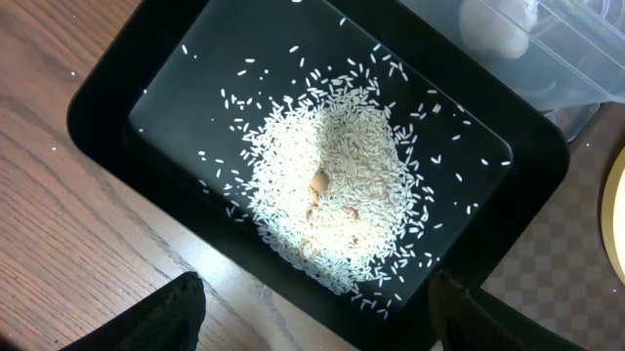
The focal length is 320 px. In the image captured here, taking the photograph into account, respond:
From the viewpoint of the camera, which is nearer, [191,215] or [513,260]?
[191,215]

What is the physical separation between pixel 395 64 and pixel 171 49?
16.0 cm

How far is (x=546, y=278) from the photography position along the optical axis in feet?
0.79

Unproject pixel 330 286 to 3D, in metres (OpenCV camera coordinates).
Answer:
(0.012, 0.082, 0.236)

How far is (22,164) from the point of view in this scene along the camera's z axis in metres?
0.23

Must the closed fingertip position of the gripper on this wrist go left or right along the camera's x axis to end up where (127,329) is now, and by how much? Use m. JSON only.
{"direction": "left", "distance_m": 0.036}

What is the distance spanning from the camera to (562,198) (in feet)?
0.77

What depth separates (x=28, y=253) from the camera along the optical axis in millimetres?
234

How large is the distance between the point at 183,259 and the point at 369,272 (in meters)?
0.14

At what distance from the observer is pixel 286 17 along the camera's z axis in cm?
22.4

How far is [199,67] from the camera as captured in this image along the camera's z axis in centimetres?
22.5

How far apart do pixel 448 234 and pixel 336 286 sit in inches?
3.63

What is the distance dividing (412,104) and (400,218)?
0.274 feet

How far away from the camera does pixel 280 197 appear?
0.23m

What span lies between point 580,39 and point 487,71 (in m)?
0.05

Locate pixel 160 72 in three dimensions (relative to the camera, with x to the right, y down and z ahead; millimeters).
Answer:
(-110, -74, 225)

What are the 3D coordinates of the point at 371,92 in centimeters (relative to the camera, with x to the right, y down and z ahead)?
(4.1, -6.1, 22.8)

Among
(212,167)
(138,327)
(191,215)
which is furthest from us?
(212,167)

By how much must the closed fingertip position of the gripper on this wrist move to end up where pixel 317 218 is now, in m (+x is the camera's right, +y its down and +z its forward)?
(0.003, -0.003, 0.134)

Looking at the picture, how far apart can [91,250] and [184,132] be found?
0.374ft

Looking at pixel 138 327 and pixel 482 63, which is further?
pixel 482 63

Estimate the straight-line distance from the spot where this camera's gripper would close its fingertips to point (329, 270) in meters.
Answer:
0.14

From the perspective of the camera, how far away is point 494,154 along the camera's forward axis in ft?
0.77

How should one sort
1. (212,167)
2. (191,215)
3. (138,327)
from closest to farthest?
(138,327) < (191,215) < (212,167)

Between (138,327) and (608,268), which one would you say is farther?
(608,268)

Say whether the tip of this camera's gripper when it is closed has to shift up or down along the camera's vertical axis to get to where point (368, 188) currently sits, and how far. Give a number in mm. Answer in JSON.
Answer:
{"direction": "up", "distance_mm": 25}

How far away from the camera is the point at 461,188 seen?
0.768 ft
